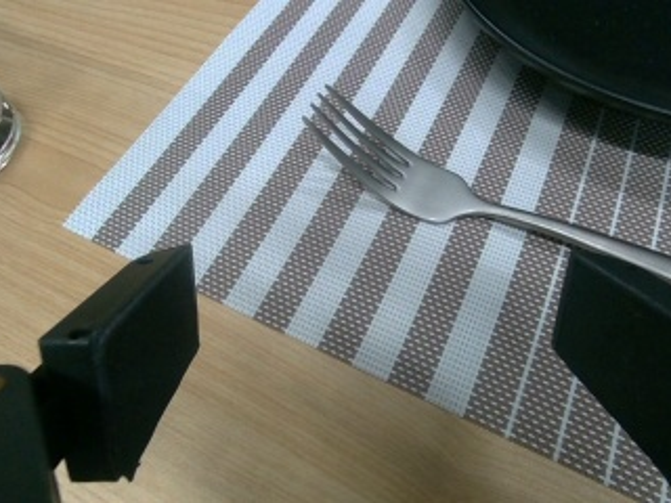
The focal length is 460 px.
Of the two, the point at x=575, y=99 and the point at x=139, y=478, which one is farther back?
The point at x=575, y=99
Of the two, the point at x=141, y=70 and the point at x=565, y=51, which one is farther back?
The point at x=141, y=70
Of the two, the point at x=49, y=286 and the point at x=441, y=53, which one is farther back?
The point at x=441, y=53
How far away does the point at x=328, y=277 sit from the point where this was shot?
Around 15 cm
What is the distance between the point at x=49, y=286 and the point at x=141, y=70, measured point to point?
Around 11 cm
